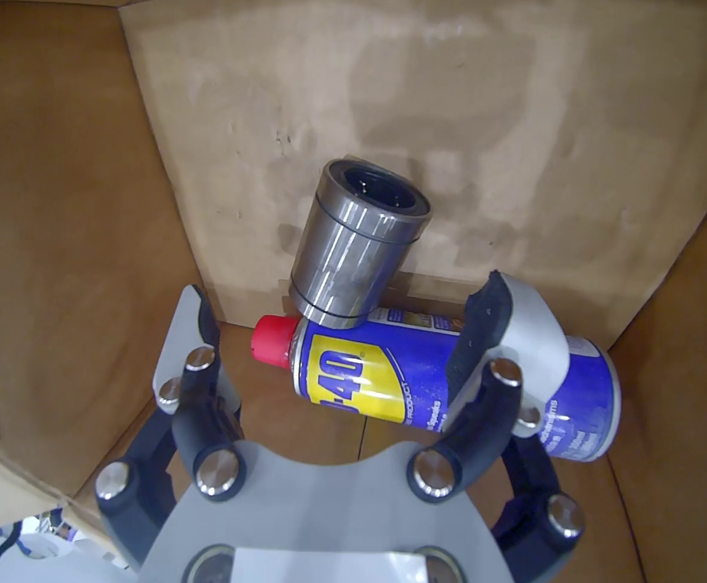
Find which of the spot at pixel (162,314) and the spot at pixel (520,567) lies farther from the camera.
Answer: The spot at pixel (162,314) is deeper.
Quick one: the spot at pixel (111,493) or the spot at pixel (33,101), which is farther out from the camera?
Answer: Probably the spot at pixel (33,101).
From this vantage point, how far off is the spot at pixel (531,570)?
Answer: 61 mm from the camera.
